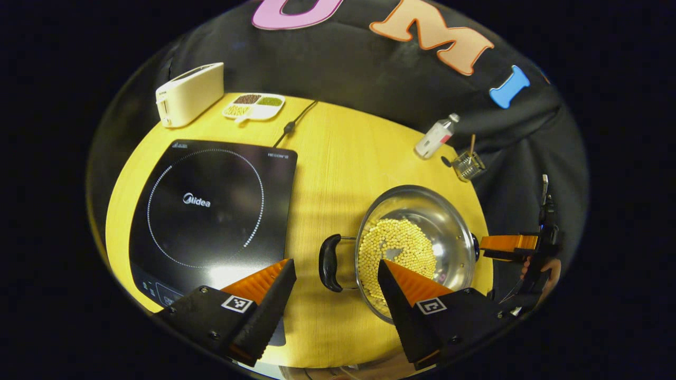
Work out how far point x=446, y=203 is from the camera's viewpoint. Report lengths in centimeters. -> 26.2 centimeters
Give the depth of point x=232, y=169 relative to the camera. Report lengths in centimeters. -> 21.7 centimeters
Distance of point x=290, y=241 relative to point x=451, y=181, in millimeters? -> 494 millimeters
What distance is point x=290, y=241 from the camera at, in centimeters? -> 23.5 centimeters
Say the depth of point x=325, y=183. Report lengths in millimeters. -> 310 millimeters
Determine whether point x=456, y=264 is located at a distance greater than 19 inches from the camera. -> No
